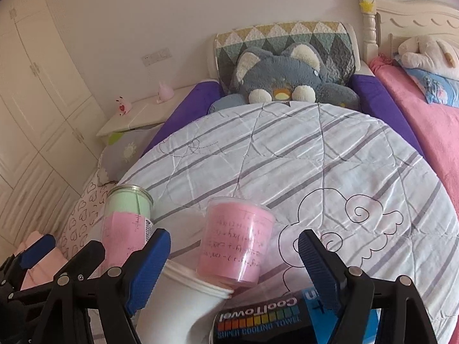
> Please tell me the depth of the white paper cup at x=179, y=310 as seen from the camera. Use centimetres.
11.7 cm
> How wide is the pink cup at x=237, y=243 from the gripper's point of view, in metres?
0.057 m
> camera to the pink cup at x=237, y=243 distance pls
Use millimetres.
149 mm
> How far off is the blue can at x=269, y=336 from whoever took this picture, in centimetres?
9.1 cm
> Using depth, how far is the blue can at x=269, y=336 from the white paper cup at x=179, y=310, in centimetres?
6.6 cm
